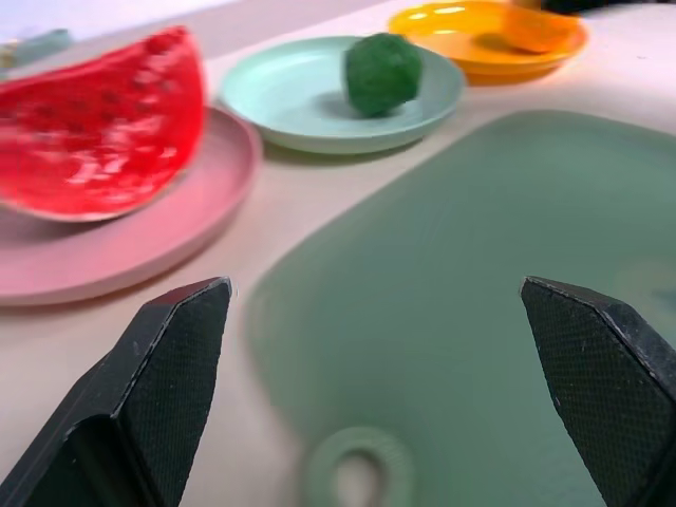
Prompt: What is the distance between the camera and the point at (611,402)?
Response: roughly 6.9 cm

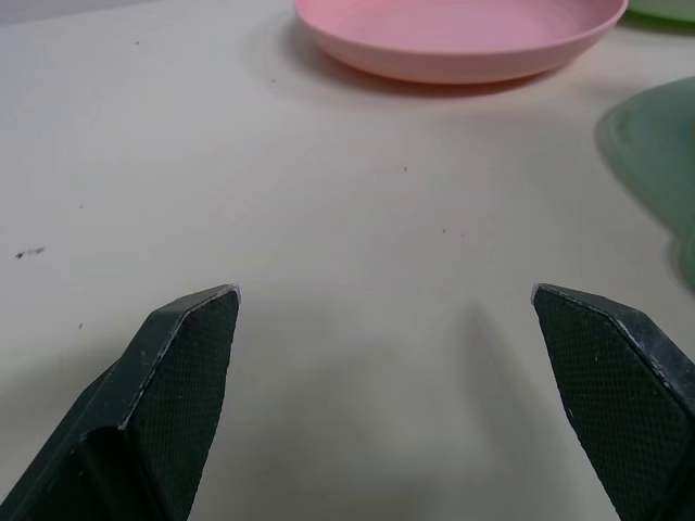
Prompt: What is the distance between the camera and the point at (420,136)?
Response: roughly 20.4 cm

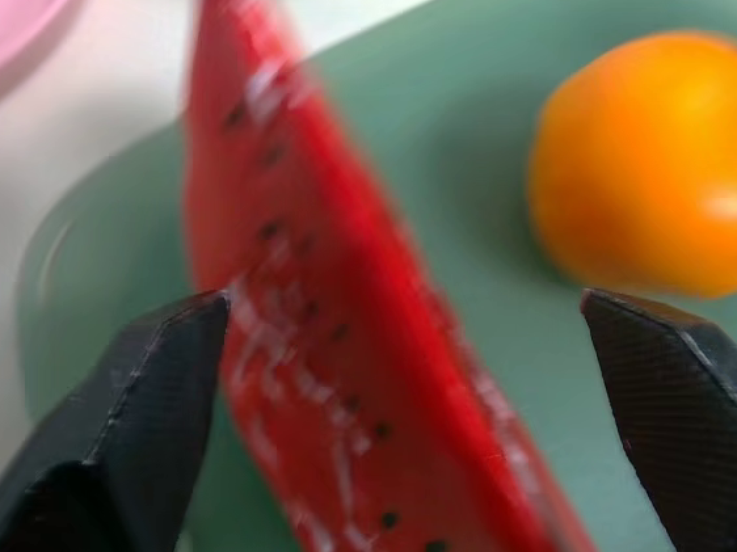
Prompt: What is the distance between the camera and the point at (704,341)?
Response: roughly 7.1 cm

